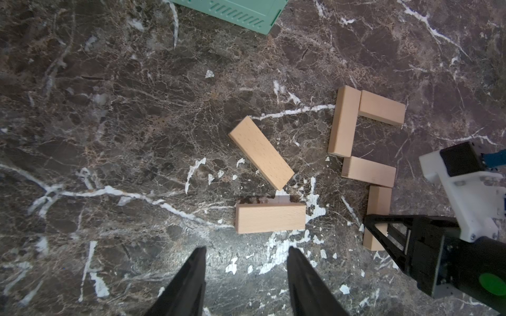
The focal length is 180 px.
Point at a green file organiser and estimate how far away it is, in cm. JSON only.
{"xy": [255, 14], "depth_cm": 19.3}
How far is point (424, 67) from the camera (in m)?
0.307
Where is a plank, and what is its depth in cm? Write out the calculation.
Pixel: (246, 135)
Edge pixels: (238, 124), (286, 182)
Span in pixels = sqrt((286 - 238)^2 + (182 - 124)^2) = 75 px
Actual span: about 8.9 cm
Depth = focal length * actual span / span in pixels = 180 * 8.9 / 75 = 21.4 cm
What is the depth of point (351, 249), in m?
0.268
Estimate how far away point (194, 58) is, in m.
0.198
